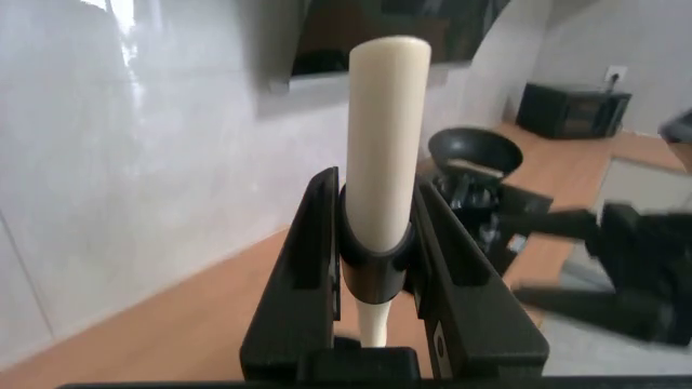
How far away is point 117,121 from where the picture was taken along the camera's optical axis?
53.8 centimetres

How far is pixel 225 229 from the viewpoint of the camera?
799 mm

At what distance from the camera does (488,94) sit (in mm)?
1518

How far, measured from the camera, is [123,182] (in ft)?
1.906

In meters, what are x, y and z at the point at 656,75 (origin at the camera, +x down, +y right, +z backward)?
(-0.579, 1.460, -1.638)

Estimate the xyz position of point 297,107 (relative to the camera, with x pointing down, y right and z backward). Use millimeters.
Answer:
(-213, -116, -827)

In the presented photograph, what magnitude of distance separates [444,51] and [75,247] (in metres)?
0.890

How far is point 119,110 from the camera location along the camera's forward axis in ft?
1.756

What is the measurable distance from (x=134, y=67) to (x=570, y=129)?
69.10 inches

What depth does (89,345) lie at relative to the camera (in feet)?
1.821

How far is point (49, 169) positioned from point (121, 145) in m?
0.100

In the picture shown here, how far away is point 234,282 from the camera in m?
0.715

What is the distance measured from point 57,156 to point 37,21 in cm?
17.5

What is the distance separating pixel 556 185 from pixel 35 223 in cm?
135.8

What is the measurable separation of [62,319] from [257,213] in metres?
0.414

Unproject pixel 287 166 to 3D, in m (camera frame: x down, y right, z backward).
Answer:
(-0.077, -0.148, -0.871)

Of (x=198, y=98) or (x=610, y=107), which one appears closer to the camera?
(x=198, y=98)

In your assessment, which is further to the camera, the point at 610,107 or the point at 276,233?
the point at 610,107

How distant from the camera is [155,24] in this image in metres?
0.529

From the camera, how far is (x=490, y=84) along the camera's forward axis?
1.490 m

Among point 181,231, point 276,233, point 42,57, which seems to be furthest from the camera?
point 276,233

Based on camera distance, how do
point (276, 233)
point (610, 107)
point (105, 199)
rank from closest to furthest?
point (105, 199), point (276, 233), point (610, 107)

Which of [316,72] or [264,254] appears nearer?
[316,72]
